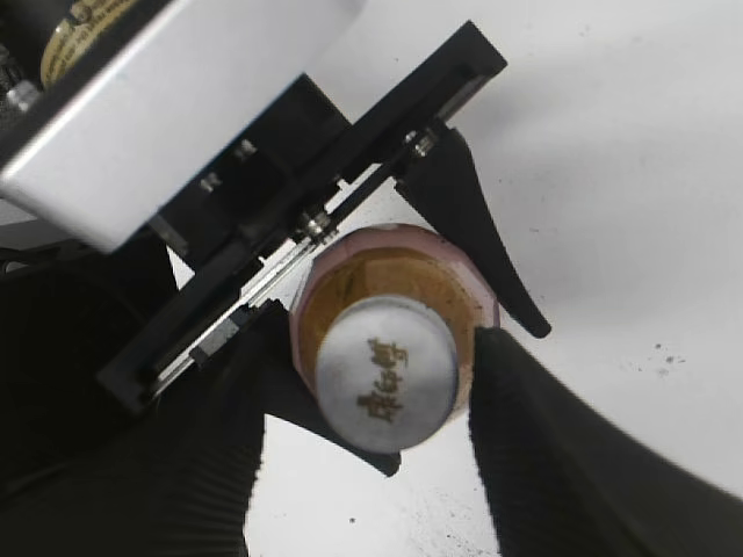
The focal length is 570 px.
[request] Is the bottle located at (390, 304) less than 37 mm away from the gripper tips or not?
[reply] yes
